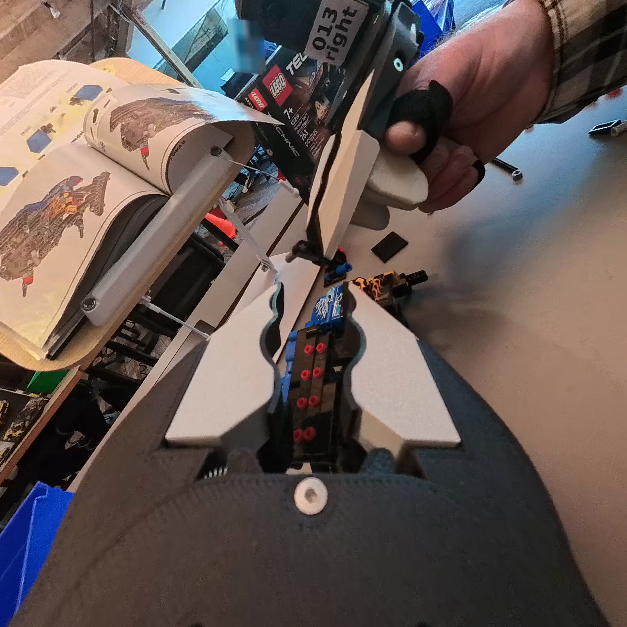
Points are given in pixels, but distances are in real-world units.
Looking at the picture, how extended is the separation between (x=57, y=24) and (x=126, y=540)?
7.158 metres

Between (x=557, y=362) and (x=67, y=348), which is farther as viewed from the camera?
(x=67, y=348)

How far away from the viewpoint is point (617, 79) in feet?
0.553

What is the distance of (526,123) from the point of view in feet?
0.597

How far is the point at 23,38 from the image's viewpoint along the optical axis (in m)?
3.803

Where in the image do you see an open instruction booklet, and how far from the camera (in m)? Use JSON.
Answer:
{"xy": [85, 176], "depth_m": 0.239}

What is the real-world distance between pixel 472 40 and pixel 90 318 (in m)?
0.337

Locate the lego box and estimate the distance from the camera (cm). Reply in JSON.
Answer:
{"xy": [292, 112], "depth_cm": 31.9}

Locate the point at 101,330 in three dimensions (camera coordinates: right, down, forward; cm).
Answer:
(-19.6, 1.6, 24.3)

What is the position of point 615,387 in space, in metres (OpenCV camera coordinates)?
(0.155, 0.038, 0.135)

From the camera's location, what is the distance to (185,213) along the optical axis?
0.865 feet

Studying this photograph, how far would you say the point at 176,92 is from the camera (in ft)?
0.919

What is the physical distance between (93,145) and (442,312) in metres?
0.384

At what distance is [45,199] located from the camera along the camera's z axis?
9.32 inches

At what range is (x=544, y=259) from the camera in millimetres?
190

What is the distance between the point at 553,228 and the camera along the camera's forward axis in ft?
0.646

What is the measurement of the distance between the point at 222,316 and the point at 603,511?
0.479 m

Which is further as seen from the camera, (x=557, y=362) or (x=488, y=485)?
(x=557, y=362)

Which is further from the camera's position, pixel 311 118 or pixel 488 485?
pixel 311 118
